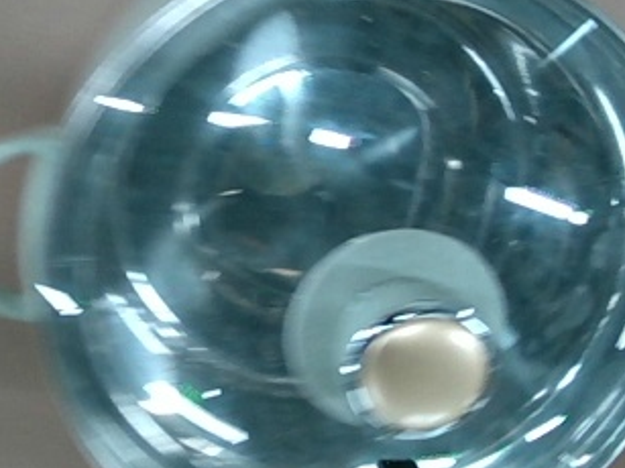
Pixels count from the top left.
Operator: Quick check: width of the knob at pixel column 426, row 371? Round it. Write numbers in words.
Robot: Four centimetres.
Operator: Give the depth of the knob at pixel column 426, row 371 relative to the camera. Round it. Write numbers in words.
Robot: Twenty-three centimetres.
